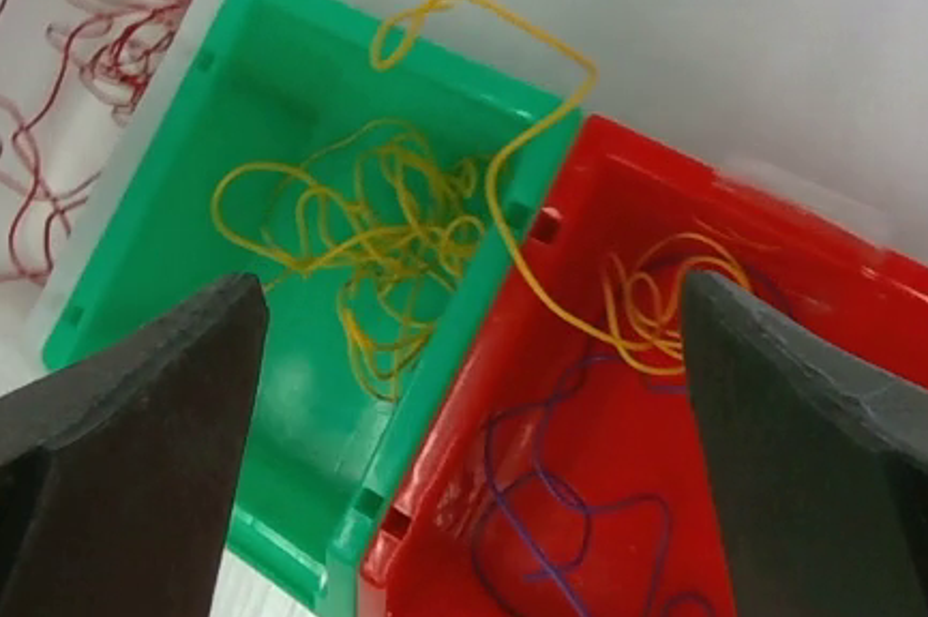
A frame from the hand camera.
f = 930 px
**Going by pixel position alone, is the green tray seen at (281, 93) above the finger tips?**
Yes.

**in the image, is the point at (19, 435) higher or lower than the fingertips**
In the image, the point at (19, 435) appears lower than the fingertips.

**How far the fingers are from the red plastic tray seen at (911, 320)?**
Straight-line range from the fingertips to the red plastic tray seen at (911, 320): 14.3 cm.

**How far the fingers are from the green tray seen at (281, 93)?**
Straight-line range from the fingertips to the green tray seen at (281, 93): 19.1 cm.

